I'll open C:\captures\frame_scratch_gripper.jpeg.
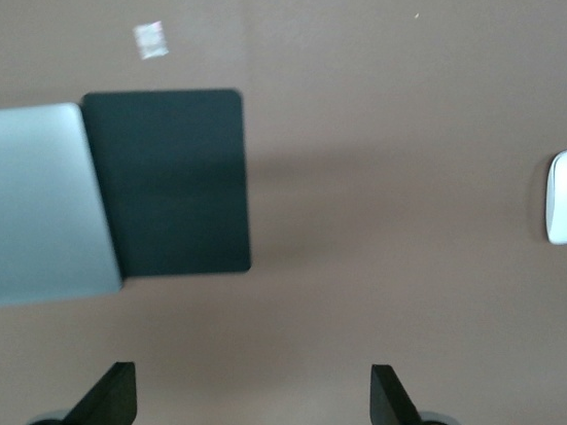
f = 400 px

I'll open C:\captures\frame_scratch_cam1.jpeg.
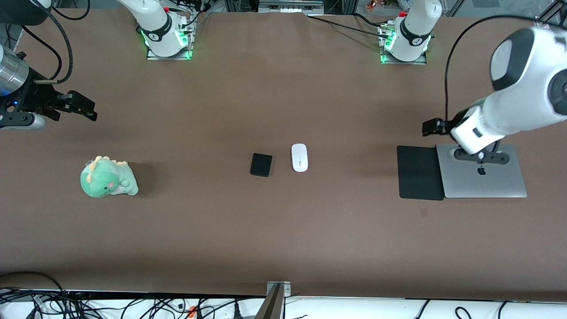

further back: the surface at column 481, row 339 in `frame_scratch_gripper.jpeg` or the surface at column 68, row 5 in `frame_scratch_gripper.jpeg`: surface at column 481, row 339 in `frame_scratch_gripper.jpeg`
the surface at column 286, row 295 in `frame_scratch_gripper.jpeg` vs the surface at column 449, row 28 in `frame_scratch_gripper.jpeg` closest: surface at column 449, row 28 in `frame_scratch_gripper.jpeg`
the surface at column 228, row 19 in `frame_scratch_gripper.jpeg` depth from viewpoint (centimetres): 39.0
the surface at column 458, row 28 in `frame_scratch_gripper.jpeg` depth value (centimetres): 41.1
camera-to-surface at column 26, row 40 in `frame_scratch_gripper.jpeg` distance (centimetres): 38.0
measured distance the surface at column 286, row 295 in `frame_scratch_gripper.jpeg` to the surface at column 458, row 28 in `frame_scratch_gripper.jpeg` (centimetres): 34.6
